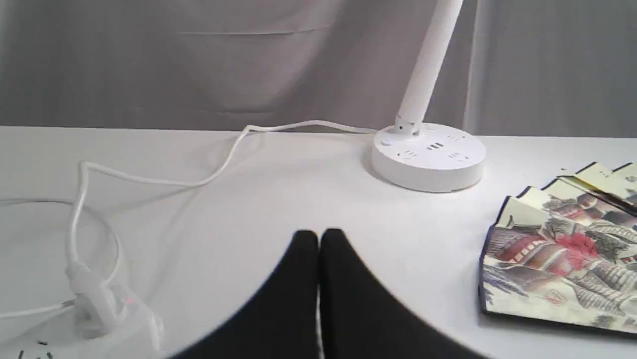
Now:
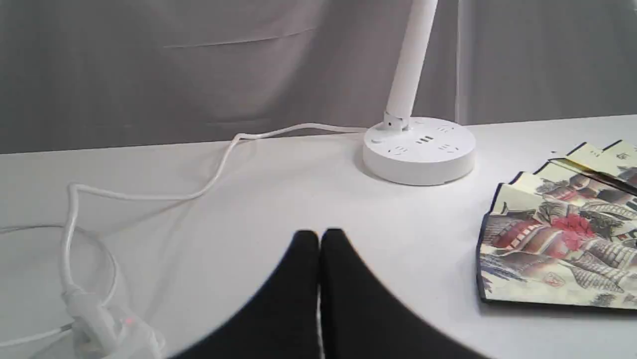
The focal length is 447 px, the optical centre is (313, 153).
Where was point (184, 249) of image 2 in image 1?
[188, 235]
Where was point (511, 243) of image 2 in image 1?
[515, 257]
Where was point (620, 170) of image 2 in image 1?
[628, 193]
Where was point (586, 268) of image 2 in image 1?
[589, 288]
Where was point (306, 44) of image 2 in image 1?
[321, 41]
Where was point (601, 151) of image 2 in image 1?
[611, 172]
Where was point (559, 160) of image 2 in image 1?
[568, 177]
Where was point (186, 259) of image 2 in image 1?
[189, 245]
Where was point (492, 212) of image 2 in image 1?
[498, 225]
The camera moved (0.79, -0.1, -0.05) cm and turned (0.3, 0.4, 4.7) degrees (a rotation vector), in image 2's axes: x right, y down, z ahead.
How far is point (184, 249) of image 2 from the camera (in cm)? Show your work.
Same point in image 1: (188, 235)
Lens distortion: small
Corrected for the turn = (188, 235) rotated by (-0.3, -0.4, -4.7) degrees = (192, 248)
Parallax in x = 192 - 184 = 8 px, too small to triangulate
Estimated depth ≈ 46.2 cm
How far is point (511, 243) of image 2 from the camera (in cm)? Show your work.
Same point in image 1: (515, 257)
Lens distortion: small
Corrected for the turn = (515, 257) rotated by (-0.3, -0.4, -4.7) degrees = (519, 242)
Parallax in x = 519 - 511 = 8 px, too small to triangulate
Estimated depth ≈ 43.1 cm
